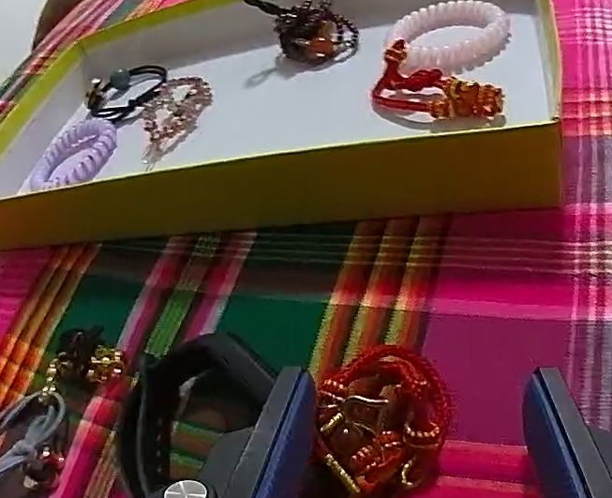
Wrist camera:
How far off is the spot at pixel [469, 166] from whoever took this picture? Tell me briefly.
0.156 meters or so.

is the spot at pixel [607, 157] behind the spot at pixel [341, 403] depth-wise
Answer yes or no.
yes

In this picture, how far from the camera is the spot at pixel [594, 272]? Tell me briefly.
0.143 meters from the camera.

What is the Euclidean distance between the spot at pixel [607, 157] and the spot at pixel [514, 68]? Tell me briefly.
~0.062 meters

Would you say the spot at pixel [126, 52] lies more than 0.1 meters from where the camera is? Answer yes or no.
yes

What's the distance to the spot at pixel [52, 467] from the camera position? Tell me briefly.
Close to 0.168 meters.

